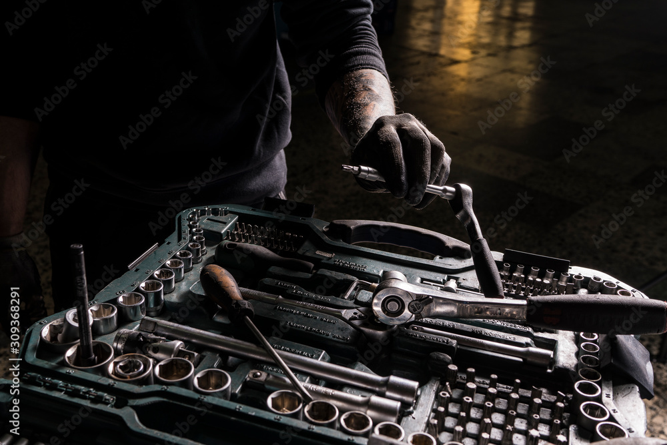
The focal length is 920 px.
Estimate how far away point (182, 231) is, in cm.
100.9
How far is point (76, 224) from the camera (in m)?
1.124
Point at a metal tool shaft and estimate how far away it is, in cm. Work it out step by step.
Location: (291, 359)
Endpoints: (141, 323), (415, 393)
Apparent size = √((415 - 141)² + (393 - 323)²) = 283 px
Real size ≈ 25.6 cm
Depth = focal length × real size / apparent size = 920 × 25.6 / 283 = 83.2 cm
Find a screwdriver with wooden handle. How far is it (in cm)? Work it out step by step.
Location: (243, 312)
Endpoints: (205, 267), (310, 400)
Apparent size = √((310 - 205)² + (400 - 267)²) = 169 px
Real size ≈ 16.4 cm
Depth = focal length × real size / apparent size = 920 × 16.4 / 169 = 89.3 cm
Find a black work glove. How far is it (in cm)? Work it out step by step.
Location: (403, 159)
Endpoints: (368, 131), (443, 184)
Apparent size = √((443 - 368)² + (184 - 131)²) = 92 px
Real size ≈ 10.0 cm
Depth = focal length × real size / apparent size = 920 × 10.0 / 92 = 100.0 cm
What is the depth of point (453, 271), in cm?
97.2
